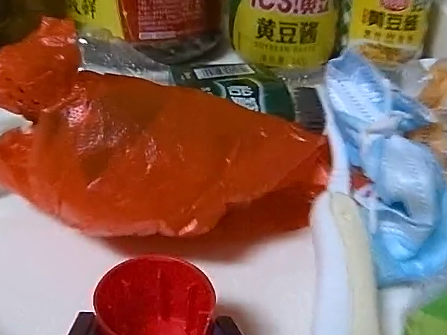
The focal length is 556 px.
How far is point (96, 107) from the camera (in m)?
0.19
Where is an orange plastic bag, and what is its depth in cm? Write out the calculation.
Pixel: (149, 164)
Opposite edges: (105, 236), (173, 86)
Apparent size = sqrt((173 - 105)^2 + (236 - 86)^2) = 165 px
Physical size: about 6.0 cm
Distance = focal length * physical size / apparent size = 556 * 6.0 / 165 = 20.2 cm
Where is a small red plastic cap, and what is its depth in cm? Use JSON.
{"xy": [157, 321], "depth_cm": 14.7}
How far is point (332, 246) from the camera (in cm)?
18.8
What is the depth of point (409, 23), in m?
0.30
